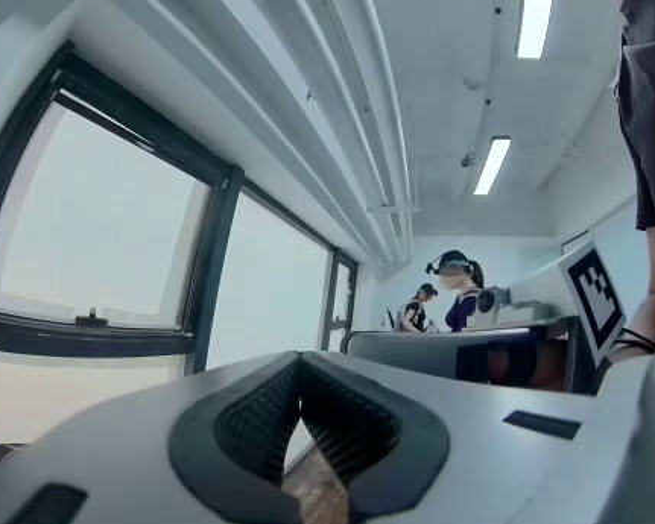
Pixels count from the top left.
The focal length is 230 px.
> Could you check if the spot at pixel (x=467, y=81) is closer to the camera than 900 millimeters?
no
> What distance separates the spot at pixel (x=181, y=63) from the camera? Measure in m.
About 0.442 meters.
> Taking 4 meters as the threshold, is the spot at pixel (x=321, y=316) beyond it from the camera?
no
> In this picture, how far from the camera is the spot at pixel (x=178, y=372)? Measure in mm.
Estimated at 866 millimeters.
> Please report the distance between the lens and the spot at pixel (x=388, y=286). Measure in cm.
I'd estimate 382.1 centimeters.
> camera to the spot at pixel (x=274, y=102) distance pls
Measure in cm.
Looks like 88.2 centimeters.
